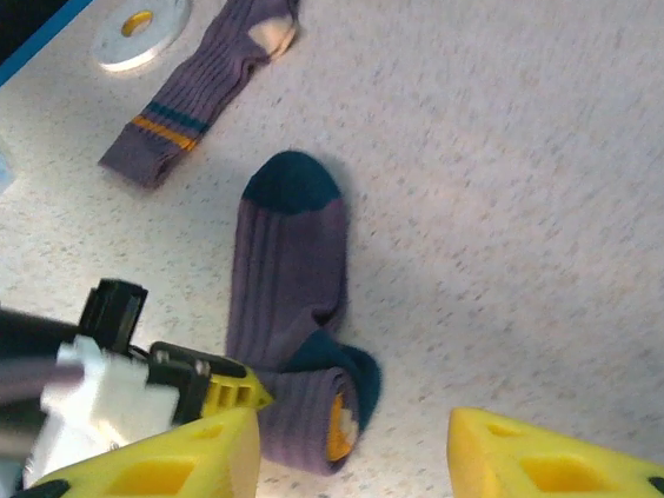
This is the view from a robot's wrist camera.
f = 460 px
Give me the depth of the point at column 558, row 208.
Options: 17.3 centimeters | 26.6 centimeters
26.6 centimeters
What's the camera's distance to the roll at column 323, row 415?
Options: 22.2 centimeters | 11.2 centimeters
22.2 centimeters
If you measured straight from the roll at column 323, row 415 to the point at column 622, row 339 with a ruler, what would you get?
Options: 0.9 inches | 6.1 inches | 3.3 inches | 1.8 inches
6.1 inches
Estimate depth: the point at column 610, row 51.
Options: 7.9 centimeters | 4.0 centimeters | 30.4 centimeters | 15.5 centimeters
30.4 centimeters
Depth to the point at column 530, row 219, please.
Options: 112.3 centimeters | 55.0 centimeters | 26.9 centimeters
26.9 centimeters
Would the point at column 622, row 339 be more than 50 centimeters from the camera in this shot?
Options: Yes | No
No
